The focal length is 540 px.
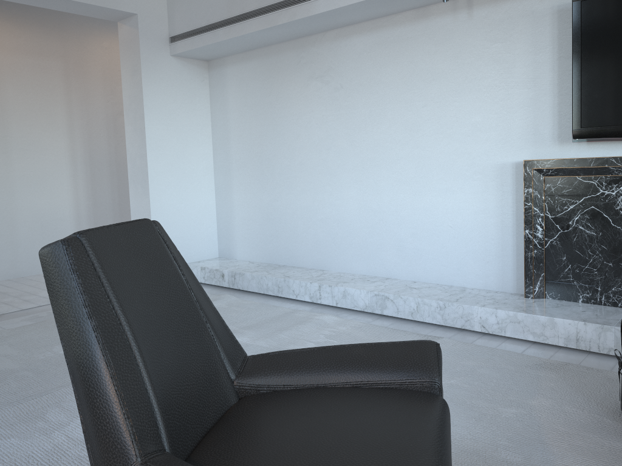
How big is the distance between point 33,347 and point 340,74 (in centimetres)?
258

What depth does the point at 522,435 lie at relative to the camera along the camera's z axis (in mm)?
1814

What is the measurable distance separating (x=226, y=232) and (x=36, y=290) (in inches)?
64.4

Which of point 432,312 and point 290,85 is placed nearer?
point 432,312

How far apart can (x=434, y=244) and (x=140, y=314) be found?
2.56 metres

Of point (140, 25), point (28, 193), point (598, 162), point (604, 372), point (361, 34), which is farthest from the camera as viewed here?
point (28, 193)

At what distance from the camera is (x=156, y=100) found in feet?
14.2

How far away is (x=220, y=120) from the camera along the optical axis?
15.3 ft

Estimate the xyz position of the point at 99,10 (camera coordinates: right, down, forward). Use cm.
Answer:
(-160, -152, 406)

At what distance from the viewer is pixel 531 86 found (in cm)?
295

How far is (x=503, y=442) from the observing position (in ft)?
5.82

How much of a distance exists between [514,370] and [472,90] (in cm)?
163

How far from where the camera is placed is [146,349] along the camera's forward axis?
3.60 feet

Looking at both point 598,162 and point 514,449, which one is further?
point 598,162

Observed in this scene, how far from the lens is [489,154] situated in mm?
3140

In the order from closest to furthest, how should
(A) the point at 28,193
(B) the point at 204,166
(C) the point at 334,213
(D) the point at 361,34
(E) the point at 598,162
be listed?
(E) the point at 598,162 → (D) the point at 361,34 → (C) the point at 334,213 → (B) the point at 204,166 → (A) the point at 28,193

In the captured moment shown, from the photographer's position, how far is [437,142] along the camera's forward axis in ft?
11.0

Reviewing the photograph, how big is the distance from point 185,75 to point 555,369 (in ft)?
11.7

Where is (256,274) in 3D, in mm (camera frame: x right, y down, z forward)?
(-406, 467, 3979)

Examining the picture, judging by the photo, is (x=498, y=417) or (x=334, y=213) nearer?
(x=498, y=417)

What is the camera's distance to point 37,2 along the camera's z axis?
3.81 metres

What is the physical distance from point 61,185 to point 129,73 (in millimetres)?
1679

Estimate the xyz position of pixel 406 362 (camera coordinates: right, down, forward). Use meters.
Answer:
(0.25, 0.39, 1.39)
